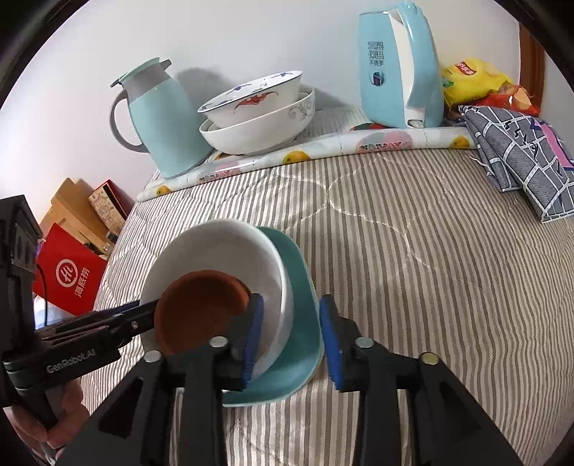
Prompt: Say which is more distant from the camera: the spot at column 375, row 274 or the spot at column 364, row 370. Reply in plain English.
Response: Between the spot at column 375, row 274 and the spot at column 364, row 370, the object deeper in the scene is the spot at column 375, row 274.

Prompt: Say the depth of the spot at column 320, row 295. Reply in plain English.
Response: The z-distance from the camera to the spot at column 320, row 295 is 18.7 cm.

Prompt: What's farther from the viewpoint: the spot at column 262, row 160 or the spot at column 290, row 414? Reply in plain English.
Response: Of the two, the spot at column 262, row 160 and the spot at column 290, row 414, the farther is the spot at column 262, row 160.

Prompt: Length of the straight line joining the spot at column 290, row 414 and the spot at column 274, row 128? Reply in plain English.
Response: From the spot at column 290, row 414 to the spot at column 274, row 128 it is 31.3 cm.

Prompt: Is the spot at column 258, row 140 at less than 12 cm from the camera? Reply YES or NO.
Response: NO.

Prompt: Estimate how far from the lens the spot at column 274, row 128 is. Reply in plain English.
Response: Measured from the camera, the spot at column 274, row 128 is 26.2 cm away.

